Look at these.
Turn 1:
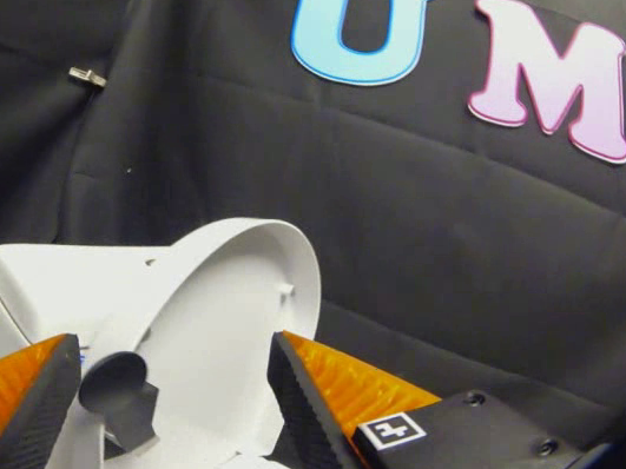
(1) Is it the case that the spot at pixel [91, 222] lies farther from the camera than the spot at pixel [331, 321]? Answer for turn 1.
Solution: yes
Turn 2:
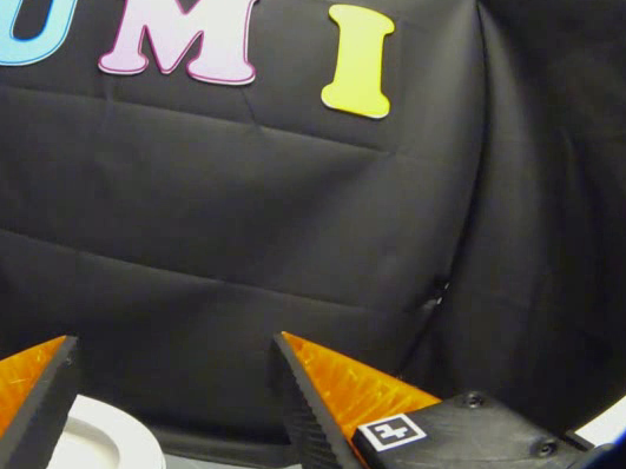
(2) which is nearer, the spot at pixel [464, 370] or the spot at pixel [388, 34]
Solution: the spot at pixel [464, 370]
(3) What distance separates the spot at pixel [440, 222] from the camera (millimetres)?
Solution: 799 millimetres
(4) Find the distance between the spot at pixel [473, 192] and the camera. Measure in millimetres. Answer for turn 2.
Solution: 780 millimetres
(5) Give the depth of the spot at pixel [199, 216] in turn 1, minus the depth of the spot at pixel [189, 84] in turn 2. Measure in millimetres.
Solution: 156 millimetres
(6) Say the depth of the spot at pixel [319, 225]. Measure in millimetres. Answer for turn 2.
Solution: 793 millimetres
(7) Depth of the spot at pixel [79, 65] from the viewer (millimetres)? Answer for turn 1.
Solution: 844 millimetres
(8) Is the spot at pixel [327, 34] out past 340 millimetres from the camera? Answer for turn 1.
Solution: yes
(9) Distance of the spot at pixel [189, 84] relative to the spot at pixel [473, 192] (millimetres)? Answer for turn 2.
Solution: 664 millimetres
